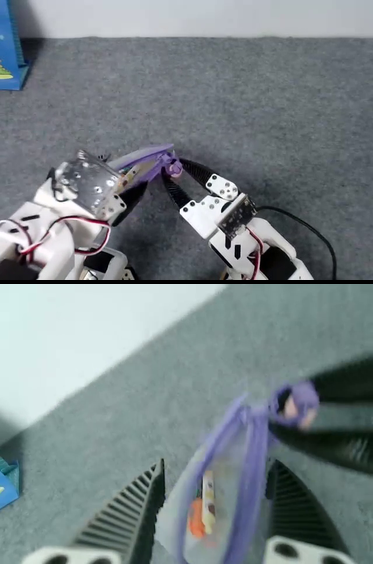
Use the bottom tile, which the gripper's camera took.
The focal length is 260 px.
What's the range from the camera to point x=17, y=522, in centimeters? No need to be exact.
Around 40 centimeters.
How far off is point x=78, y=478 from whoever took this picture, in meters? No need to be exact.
0.41 meters from the camera.
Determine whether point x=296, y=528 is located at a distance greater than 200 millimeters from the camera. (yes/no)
No.
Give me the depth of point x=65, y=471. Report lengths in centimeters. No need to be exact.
About 42 centimeters from the camera.
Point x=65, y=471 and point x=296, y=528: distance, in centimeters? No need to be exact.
Straight line: 41 centimeters.
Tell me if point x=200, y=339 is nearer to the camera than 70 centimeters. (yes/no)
Yes.
